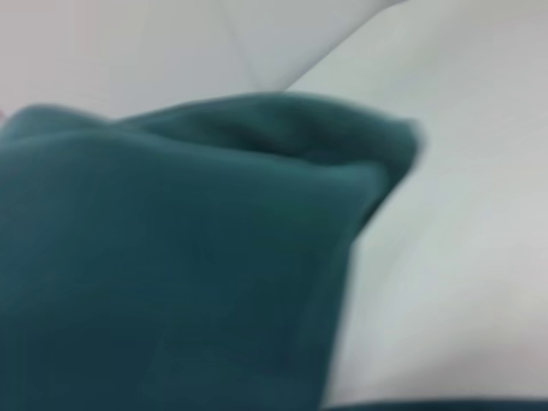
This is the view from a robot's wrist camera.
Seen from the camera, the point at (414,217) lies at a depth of 16 in.
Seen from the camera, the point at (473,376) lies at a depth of 10 in.
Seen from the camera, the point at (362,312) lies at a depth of 13 in.
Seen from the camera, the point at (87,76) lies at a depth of 28 in.
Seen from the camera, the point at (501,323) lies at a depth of 11 in.
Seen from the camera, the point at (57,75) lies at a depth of 27 in.
